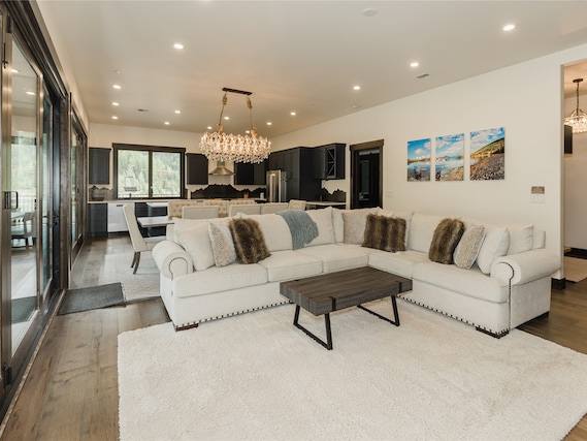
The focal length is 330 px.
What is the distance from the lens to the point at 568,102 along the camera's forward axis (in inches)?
240

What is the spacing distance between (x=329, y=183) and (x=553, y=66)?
4940 millimetres

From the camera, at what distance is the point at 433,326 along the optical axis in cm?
305

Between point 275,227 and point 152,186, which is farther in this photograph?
point 152,186

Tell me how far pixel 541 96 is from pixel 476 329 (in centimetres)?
321

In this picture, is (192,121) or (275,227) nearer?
(275,227)

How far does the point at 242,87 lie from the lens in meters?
5.45

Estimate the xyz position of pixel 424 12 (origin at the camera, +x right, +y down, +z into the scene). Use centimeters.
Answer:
(125, -198, 314)

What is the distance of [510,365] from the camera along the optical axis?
93.3 inches

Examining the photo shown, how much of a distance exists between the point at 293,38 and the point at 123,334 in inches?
136

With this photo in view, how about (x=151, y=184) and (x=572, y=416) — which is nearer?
(x=572, y=416)

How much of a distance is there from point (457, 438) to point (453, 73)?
15.4ft

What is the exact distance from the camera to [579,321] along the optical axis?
10.3ft

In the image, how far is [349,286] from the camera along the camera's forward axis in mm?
2879

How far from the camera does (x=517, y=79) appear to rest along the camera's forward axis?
14.3 ft

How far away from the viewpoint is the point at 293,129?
923 cm

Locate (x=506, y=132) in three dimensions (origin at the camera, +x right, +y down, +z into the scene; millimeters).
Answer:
(2955, -1218, 4527)

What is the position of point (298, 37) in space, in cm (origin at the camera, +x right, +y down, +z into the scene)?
(6, -202, 370)

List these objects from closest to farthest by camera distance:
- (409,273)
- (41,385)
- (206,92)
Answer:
(41,385)
(409,273)
(206,92)

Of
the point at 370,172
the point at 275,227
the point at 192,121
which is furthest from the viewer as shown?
the point at 192,121

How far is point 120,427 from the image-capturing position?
5.97 ft

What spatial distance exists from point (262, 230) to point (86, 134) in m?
6.06

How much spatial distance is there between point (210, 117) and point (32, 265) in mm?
5694
